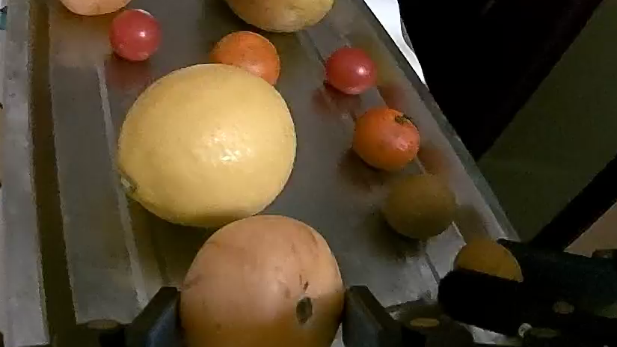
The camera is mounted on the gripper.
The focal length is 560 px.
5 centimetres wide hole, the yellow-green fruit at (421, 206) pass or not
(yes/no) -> Yes
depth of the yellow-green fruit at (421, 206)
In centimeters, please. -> 22.1 centimetres
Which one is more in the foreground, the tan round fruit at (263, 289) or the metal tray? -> The tan round fruit
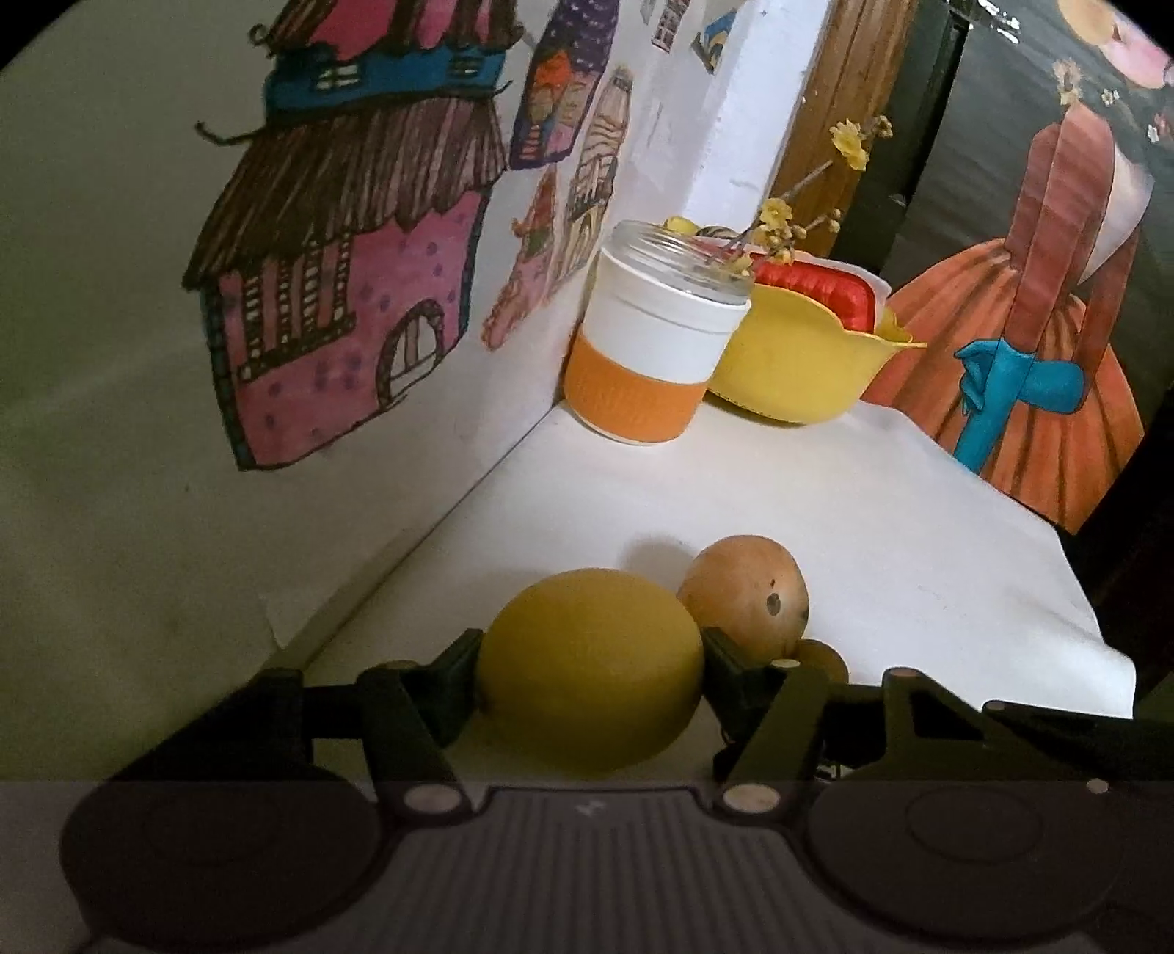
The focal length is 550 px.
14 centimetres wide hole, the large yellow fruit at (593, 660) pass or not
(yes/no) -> Yes
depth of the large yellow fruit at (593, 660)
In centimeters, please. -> 12.0 centimetres
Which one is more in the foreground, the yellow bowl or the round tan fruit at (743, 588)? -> The round tan fruit
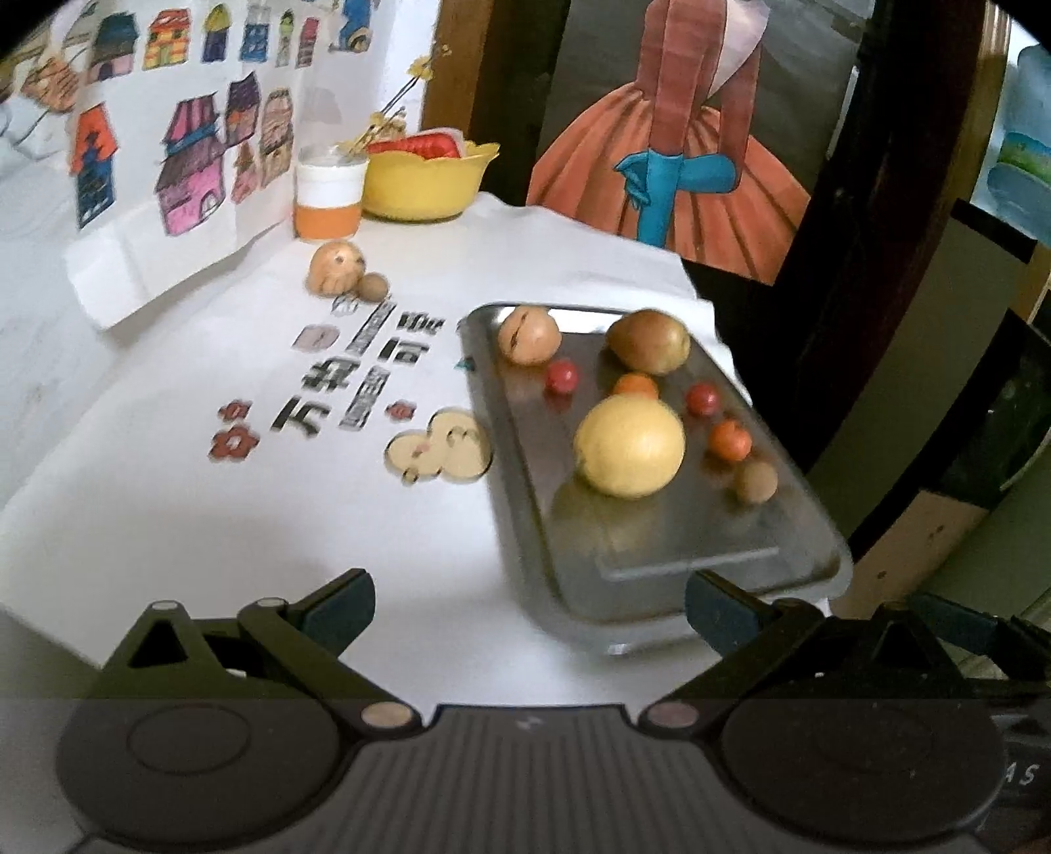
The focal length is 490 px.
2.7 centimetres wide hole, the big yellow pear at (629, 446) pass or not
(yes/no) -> No
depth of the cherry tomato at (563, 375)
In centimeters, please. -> 33.6 centimetres
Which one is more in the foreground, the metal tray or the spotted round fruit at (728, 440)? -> The metal tray
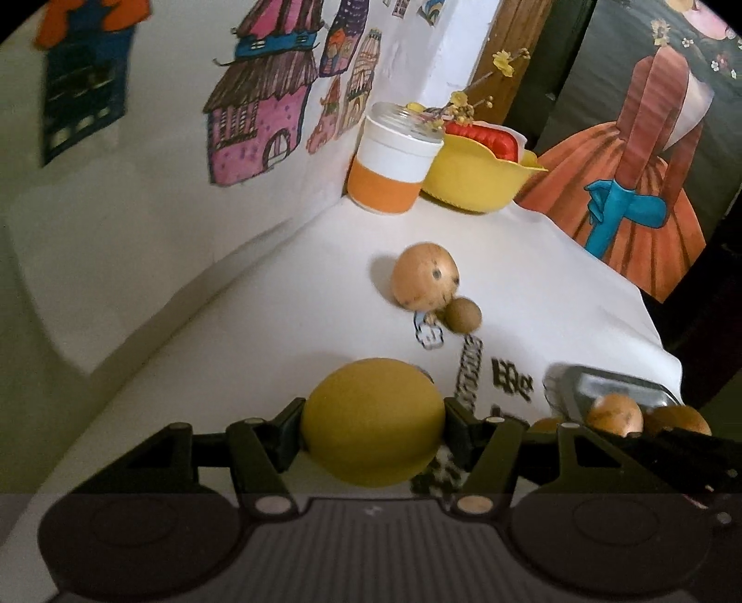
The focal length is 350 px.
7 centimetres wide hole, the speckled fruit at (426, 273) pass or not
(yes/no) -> Yes
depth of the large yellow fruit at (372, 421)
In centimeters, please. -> 12.1 centimetres
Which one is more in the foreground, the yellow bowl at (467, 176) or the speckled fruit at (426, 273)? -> The speckled fruit
